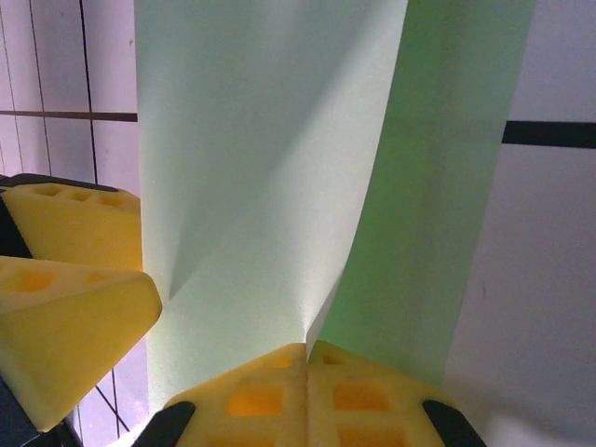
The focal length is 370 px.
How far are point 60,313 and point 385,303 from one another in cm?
7.6

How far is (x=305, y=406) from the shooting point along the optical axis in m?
0.062

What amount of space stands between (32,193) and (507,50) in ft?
0.504

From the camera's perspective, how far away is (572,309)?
62mm

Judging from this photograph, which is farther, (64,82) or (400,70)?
(64,82)

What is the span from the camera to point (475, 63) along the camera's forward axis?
0.067 meters

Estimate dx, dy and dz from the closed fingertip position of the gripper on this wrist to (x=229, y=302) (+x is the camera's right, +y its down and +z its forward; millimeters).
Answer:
(-26, -9, 34)

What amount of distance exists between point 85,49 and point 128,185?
0.272ft

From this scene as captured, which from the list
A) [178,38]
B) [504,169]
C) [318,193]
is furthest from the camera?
[178,38]

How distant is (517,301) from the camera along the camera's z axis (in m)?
0.068

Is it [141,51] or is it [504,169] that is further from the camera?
[141,51]

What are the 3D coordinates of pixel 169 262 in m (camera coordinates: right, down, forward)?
(-0.048, 0.013, 0.137)

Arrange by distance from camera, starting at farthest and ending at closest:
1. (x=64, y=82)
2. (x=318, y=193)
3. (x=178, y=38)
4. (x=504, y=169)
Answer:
(x=64, y=82), (x=178, y=38), (x=318, y=193), (x=504, y=169)

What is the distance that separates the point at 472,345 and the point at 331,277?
0.121 ft

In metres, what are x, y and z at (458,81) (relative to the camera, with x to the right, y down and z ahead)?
(0.031, -0.028, 0.069)

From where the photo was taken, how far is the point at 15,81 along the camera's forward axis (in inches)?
12.42

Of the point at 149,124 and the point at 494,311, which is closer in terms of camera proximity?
the point at 494,311

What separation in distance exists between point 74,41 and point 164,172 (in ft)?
0.447

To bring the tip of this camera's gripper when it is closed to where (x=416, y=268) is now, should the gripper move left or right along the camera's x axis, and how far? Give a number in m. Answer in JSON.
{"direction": "right", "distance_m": 0.024}

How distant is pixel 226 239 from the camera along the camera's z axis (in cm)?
12.2

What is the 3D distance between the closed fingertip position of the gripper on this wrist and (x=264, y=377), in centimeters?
2.3

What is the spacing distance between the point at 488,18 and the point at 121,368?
0.257 meters

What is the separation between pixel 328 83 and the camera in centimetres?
8.8

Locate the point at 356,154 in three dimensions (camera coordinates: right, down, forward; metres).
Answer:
(0.014, -0.017, 0.087)

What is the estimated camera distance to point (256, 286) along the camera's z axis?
0.388 feet

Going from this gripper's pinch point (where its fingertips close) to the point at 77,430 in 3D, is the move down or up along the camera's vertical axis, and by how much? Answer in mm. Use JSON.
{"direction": "down", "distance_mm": 160}

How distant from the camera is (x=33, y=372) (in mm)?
82
